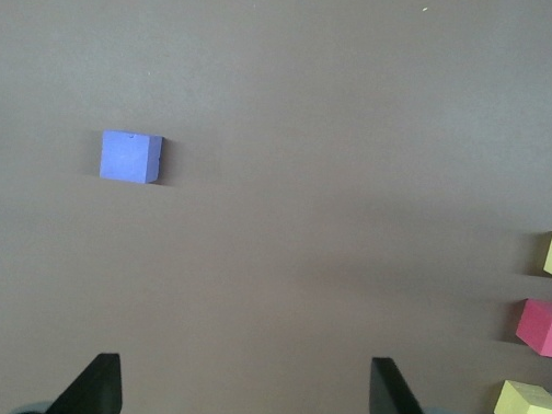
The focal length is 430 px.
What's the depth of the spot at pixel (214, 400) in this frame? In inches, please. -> 25.4
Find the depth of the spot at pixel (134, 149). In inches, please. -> 20.6
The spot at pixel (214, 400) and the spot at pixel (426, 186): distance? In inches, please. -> 17.7
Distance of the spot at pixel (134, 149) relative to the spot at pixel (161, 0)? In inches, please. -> 7.9
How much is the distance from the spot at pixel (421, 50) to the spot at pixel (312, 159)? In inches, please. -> 7.8
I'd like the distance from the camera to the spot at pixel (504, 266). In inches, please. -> 24.0
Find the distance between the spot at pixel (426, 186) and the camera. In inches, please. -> 23.3
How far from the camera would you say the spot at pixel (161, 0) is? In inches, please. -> 21.7
